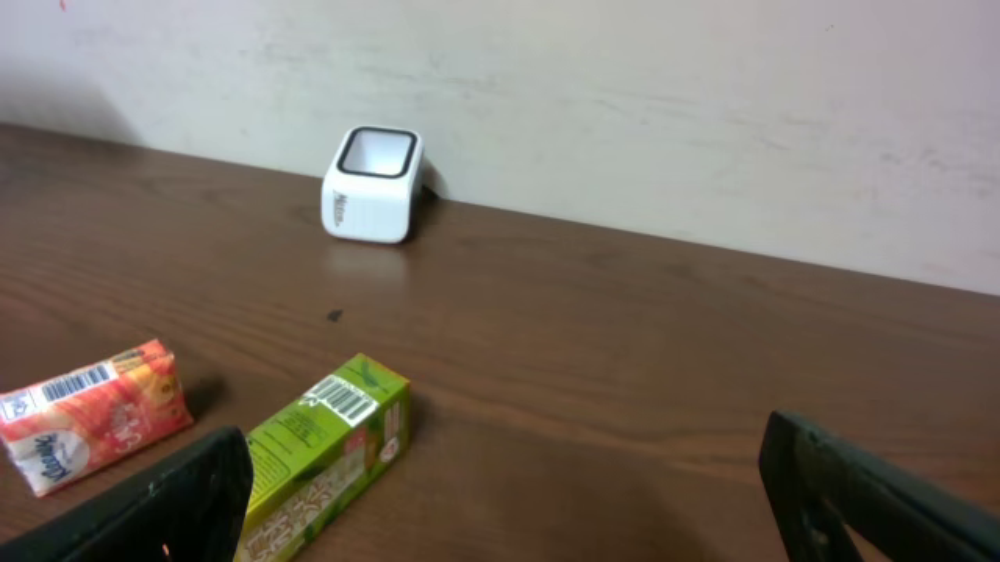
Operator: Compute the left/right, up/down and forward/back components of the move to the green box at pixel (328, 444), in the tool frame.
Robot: Go 7.3cm left, 8.7cm down and 9.9cm forward.
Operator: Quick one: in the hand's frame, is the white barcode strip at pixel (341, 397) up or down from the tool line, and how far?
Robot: Move 8.3cm down.
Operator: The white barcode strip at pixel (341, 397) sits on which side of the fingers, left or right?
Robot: I'm going with left.
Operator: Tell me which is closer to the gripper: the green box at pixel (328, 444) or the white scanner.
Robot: The nearer one: the green box.
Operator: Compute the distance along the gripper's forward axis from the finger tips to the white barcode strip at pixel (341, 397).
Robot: Roughly 12.7cm.
